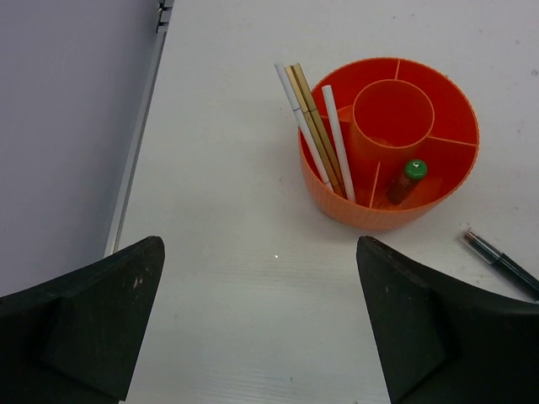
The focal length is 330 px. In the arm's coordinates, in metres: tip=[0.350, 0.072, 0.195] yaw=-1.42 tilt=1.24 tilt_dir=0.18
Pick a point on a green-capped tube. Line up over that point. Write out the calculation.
Green-capped tube: at (406, 181)
Spot straight below the gripper: (286, 290)
Offset right in the picture ≈ 0.106 m
Offset up in the picture ≈ 0.076 m
Picture right, in the arm's axes = (cos(yaw), sin(yaw)) = (cos(-1.42), sin(-1.42)) = (0.150, -0.989)
Picture up, in the arm's axes = (-sin(yaw), cos(yaw)) = (0.989, 0.150)
Move = offset right × picture right + offset up × picture up = 0.106 × (0.150, -0.989) + 0.076 × (0.989, 0.150) = (0.091, -0.093) m
Target = tip + move = (0.350, 0.072) + (0.091, -0.093) = (0.441, -0.021) m
Distance to move = √(0.091² + (-0.093)²) = 0.130 m
Lined up to begin with (within 0.02 m)? 0.130 ≥ 0.02, so no
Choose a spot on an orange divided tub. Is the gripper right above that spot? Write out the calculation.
Orange divided tub: at (362, 215)
Spot straight below the gripper: (286, 290)
Offset right in the picture ≈ 0.068 m
Offset up in the picture ≈ 0.048 m
Picture right, in the arm's axes = (cos(yaw), sin(yaw)) = (cos(-1.42), sin(-1.42)) = (0.150, -0.989)
Picture up, in the arm's axes = (-sin(yaw), cos(yaw)) = (0.989, 0.150)
Move = offset right × picture right + offset up × picture up = 0.068 × (0.150, -0.989) + 0.048 × (0.989, 0.150) = (0.058, -0.060) m
Target = tip + move = (0.350, 0.072) + (0.058, -0.060) = (0.408, 0.012) m
Distance to move = √(0.058² + (-0.060)²) = 0.083 m
Lined up (within 0.02 m)? 0.083 ≥ 0.02, so no
